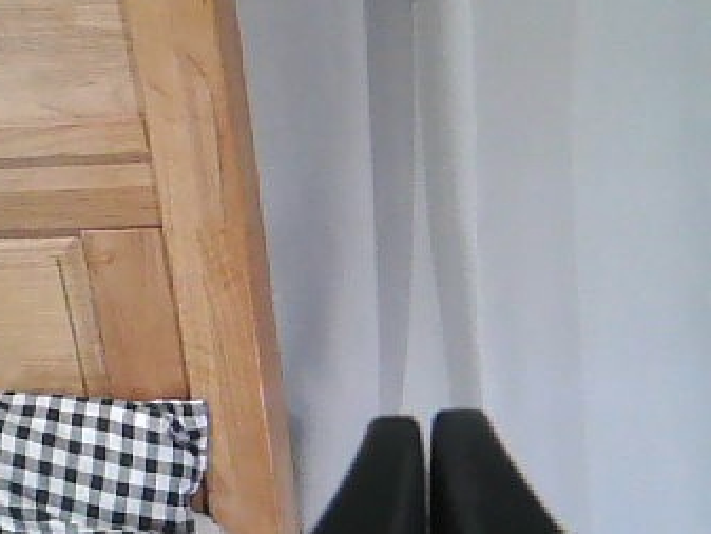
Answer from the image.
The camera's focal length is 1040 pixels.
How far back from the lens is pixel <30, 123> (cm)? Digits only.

74.8

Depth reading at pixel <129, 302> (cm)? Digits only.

79.4

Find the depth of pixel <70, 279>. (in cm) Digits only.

79.2

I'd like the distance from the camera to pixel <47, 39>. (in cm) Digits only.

72.3

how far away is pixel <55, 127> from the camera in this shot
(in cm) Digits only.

74.7

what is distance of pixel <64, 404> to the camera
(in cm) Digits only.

81.5

